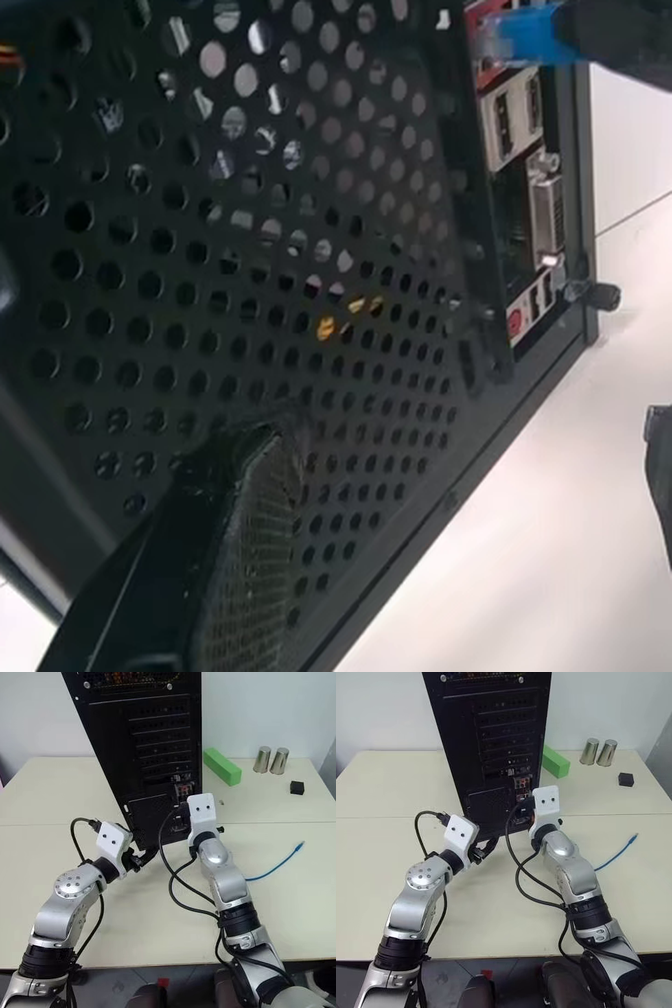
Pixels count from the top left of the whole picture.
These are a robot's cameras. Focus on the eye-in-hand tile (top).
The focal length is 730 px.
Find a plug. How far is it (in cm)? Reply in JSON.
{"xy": [540, 37], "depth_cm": 15.6}
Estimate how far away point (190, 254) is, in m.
0.120
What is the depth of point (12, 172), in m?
0.094
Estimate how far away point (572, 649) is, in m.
0.179
